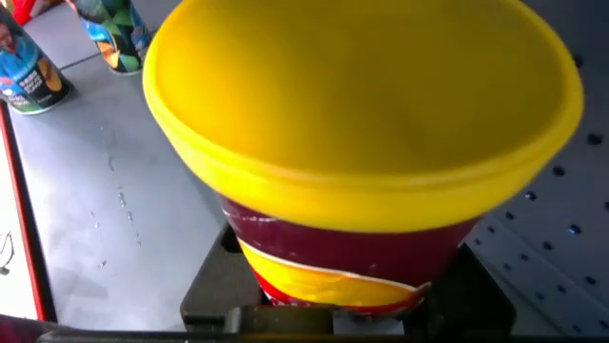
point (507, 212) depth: 20.5 cm.
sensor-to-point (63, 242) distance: 27.2 cm.
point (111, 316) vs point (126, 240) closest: Point (111, 316).
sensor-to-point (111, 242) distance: 26.9 cm.
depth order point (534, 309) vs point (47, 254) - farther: Point (47, 254).
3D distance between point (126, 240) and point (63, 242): 5.6 cm.
